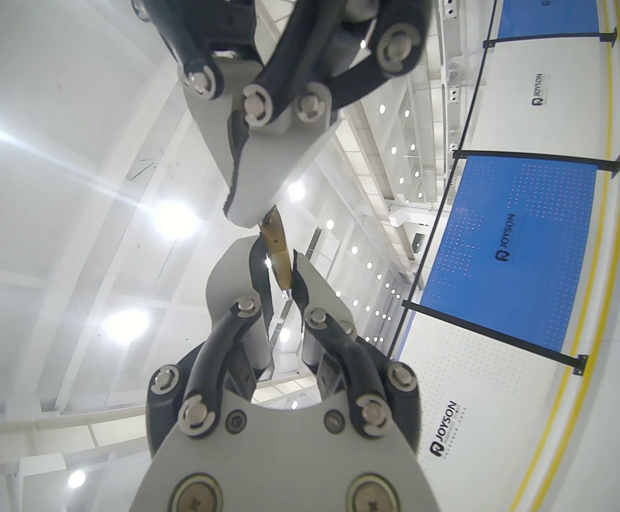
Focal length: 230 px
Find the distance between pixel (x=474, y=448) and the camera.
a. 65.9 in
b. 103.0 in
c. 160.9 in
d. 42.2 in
d.
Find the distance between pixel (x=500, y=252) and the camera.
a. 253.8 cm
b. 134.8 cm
b.
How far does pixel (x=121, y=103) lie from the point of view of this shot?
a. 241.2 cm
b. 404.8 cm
a.
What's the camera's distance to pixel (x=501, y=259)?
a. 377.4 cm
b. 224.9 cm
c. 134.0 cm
c.
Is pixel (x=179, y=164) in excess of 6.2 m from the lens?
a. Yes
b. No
b.
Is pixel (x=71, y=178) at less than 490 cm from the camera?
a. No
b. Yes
b.
